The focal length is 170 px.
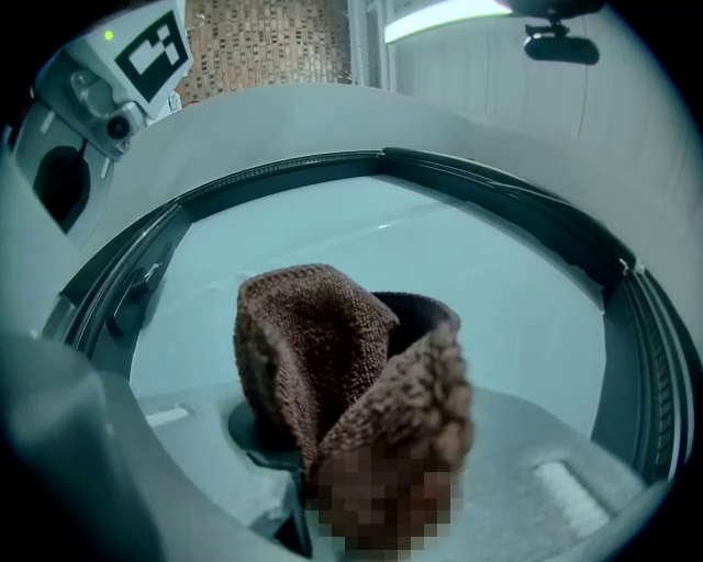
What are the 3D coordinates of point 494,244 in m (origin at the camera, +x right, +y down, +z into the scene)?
(0.253, -0.066, 0.242)

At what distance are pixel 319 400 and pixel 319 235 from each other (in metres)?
0.232

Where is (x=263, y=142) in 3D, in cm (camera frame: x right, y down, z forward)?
(-30.8, -47.4, 42.8)

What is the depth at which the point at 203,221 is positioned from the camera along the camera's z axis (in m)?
0.390

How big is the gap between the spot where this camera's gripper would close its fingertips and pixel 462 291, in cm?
14.9

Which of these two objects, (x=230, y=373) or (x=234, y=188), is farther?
(x=234, y=188)

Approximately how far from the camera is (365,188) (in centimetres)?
47.3

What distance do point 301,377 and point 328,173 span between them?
25.22 inches

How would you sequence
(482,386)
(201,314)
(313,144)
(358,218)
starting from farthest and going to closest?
1. (313,144)
2. (358,218)
3. (201,314)
4. (482,386)

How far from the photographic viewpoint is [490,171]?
30.5 centimetres

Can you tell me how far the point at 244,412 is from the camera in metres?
0.089

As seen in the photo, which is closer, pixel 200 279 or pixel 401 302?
pixel 401 302

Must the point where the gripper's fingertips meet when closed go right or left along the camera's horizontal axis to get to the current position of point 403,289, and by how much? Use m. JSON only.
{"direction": "right", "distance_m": 0.060}

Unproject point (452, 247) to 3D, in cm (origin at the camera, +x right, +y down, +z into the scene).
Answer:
(15.0, -5.1, 23.1)

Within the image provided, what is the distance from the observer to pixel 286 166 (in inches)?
18.21

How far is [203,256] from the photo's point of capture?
23.5cm

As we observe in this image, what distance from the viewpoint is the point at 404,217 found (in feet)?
0.999

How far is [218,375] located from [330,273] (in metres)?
0.134

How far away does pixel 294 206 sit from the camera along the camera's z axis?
1.223 feet

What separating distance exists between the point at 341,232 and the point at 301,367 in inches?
8.91

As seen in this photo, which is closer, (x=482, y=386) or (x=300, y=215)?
(x=482, y=386)

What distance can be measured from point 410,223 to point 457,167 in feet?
0.979

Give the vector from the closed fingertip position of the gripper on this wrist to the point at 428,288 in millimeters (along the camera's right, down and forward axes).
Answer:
(89, -45, 66)

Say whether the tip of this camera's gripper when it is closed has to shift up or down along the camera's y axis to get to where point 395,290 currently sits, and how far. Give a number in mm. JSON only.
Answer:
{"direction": "up", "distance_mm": 43}

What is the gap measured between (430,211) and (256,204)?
46.7 centimetres

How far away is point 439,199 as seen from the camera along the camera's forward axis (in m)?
0.399

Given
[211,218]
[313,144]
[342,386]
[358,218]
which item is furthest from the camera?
[313,144]
